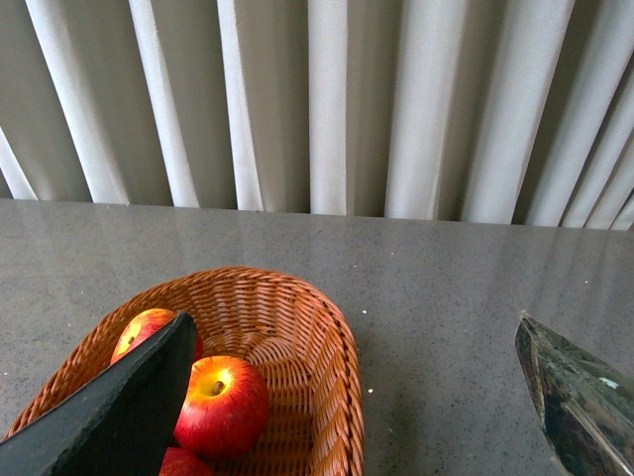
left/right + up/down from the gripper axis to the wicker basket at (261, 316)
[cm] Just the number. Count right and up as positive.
(-6.8, -20.9)
